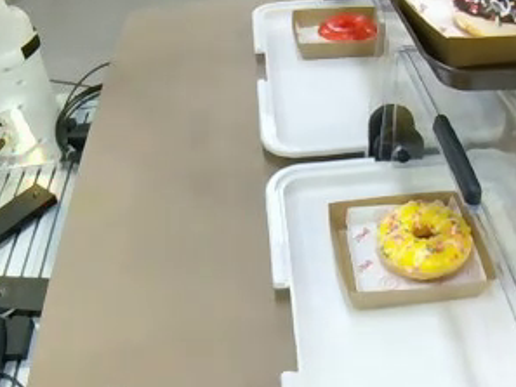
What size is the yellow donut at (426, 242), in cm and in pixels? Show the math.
Physical span ≈ 9.3 cm
Edges: (377, 240), (471, 240)
Apparent span = 471 - 377 = 94 px
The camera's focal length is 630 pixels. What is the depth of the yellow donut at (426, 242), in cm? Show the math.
Distance = focal length · physical span / apparent span = 630 · 9.3 / 94 = 62.3 cm
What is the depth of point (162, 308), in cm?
61.3
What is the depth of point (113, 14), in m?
3.129
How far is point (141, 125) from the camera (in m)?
0.855
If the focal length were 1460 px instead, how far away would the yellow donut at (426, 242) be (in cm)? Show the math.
Distance = focal length · physical span / apparent span = 1460 · 9.3 / 94 = 144.4 cm
